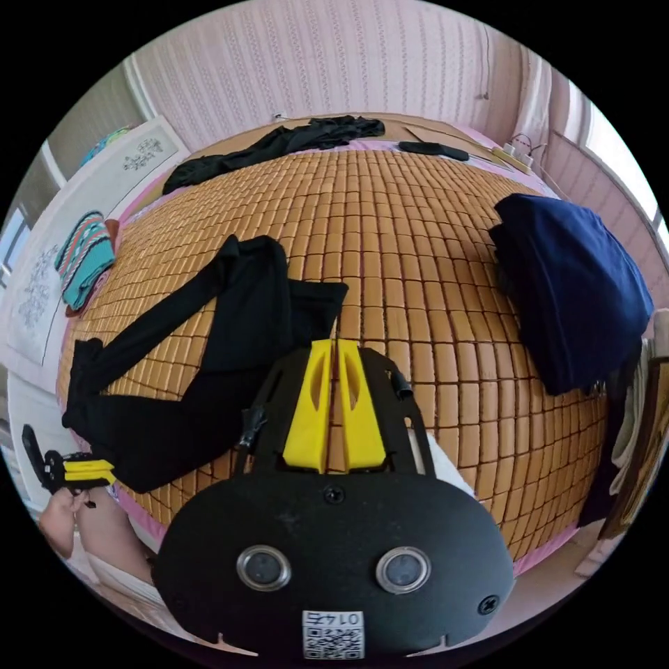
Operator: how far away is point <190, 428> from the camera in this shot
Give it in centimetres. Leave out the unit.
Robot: 14.4
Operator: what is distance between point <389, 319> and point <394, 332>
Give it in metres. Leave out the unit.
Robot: 0.013
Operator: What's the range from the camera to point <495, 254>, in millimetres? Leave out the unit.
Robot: 172
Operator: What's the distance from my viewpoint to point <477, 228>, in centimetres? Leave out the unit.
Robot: 20.5
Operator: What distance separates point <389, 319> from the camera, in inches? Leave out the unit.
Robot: 6.6
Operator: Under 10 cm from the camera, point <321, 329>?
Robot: No.
